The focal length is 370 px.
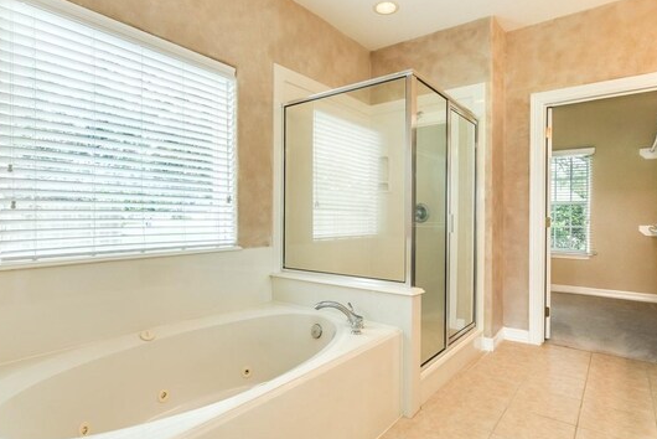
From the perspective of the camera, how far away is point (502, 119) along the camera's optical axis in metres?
3.15

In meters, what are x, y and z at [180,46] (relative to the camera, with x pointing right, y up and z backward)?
(-0.80, 0.94, -2.06)

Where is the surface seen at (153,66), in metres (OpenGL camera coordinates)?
(-0.91, 0.79, -1.97)

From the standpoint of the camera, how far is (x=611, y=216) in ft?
15.6

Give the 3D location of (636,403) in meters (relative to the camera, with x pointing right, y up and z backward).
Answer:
(1.75, -1.05, -2.09)

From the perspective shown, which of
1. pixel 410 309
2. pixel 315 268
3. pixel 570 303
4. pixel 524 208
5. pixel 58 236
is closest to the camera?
pixel 58 236

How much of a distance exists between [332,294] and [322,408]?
86 cm

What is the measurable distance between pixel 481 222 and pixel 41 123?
2.84 meters

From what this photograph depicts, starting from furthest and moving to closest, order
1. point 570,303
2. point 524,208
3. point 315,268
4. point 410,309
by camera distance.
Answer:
1. point 570,303
2. point 524,208
3. point 315,268
4. point 410,309

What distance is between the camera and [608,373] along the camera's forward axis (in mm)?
2479

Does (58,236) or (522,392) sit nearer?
(58,236)

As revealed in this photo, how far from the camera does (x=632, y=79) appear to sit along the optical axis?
103 inches

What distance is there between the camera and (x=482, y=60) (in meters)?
2.96

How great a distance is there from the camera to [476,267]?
3.00 m

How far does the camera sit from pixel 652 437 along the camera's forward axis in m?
1.77

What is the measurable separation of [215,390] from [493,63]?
3039 mm

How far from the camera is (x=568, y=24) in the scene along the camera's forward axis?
2879 millimetres

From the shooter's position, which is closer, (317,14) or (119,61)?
(119,61)

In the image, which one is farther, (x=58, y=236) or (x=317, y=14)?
(x=317, y=14)

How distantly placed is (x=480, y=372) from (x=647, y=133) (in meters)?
4.09

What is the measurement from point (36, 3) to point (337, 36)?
2185 millimetres

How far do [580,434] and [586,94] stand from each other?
235 cm

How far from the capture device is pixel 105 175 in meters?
1.78
